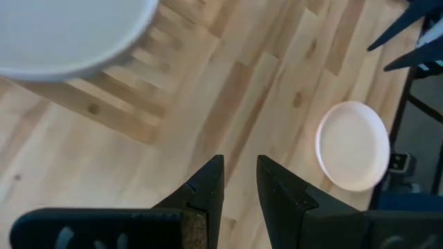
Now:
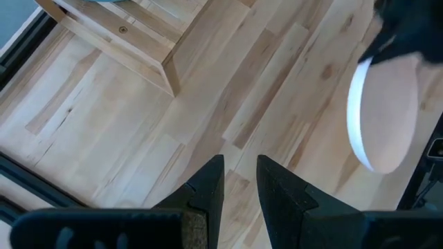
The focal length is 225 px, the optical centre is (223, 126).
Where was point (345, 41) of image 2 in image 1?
[311, 68]
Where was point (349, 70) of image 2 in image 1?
[318, 98]
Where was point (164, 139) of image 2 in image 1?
[142, 193]
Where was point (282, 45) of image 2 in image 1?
[255, 76]
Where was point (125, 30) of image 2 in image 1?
[97, 109]
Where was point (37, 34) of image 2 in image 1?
out of view
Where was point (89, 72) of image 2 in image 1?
[39, 127]
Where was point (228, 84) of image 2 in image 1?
[205, 123]
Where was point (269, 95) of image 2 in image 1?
[247, 129]
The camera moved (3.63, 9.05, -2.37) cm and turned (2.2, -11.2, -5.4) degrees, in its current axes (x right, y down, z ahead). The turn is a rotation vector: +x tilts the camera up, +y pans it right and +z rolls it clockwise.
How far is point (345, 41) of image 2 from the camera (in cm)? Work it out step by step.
In image 1: (311, 68)
Lens distortion: small
Without the rotation = (311, 68) rotated by (-2.2, 11.2, 5.4) degrees = (371, 83)
Disparity in y = 83 - 41 = 42 px
Pixels from centre = 83 - 126 = -43 px
Depth = (focal length · move down - pixels from centre · move ahead) / disparity = (225 · 9.05 - (-43) · (-2.37)) / 42 = (2036.25 - 101.91) / 42 = 1934.34 / 42 = 46.1 cm
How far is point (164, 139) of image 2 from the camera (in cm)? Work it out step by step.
In image 1: (142, 193)
Lens distortion: small
Without the rotation = (142, 193) rotated by (-2.2, 11.2, 5.4) degrees = (182, 193)
Disparity in y = 193 - 139 = 54 px
Pixels from centre = 193 - 126 = 67 px
Depth = (focal length · move down - pixels from centre · move ahead) / disparity = (225 · 9.05 - 67 · (-2.37)) / 54 = (2036.25 - (-158.79)) / 54 = 2195.04 / 54 = 40.6 cm
